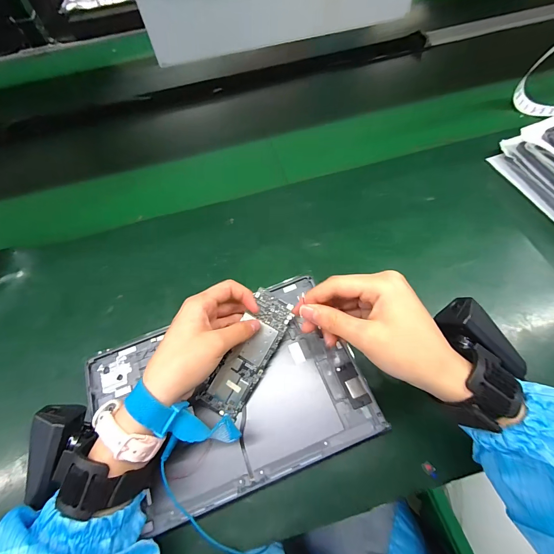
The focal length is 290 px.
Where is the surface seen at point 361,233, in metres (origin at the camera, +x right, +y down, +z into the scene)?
(0.111, -0.056, 0.390)

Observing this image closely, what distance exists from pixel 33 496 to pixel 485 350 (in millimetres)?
363

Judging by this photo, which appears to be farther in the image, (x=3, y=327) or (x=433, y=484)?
(x=3, y=327)

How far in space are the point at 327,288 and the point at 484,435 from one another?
0.477 ft

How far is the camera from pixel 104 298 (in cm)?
35.6

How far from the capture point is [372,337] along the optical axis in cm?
19.9

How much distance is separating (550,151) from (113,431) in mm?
579

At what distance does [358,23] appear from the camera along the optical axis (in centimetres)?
50.5

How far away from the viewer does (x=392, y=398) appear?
0.299 m

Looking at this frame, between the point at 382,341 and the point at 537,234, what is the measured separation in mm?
377

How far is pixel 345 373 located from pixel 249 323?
0.348 ft

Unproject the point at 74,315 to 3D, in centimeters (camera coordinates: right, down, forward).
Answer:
(-24.3, 4.7, 34.6)

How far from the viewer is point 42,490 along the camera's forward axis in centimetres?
21.7

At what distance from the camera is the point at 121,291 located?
361mm

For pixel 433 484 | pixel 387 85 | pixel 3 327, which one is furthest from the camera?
pixel 387 85

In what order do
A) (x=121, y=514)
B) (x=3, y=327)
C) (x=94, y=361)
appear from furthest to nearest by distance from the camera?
1. (x=3, y=327)
2. (x=94, y=361)
3. (x=121, y=514)

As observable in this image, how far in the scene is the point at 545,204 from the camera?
40.2cm

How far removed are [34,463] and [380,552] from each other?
0.394m

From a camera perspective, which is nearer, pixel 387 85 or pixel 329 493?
pixel 329 493

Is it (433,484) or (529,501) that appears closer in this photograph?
(529,501)

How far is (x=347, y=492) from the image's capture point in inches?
10.77

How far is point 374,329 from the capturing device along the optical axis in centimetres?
20.0

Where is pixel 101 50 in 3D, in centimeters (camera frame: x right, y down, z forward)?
(-42.1, -54.5, 70.1)
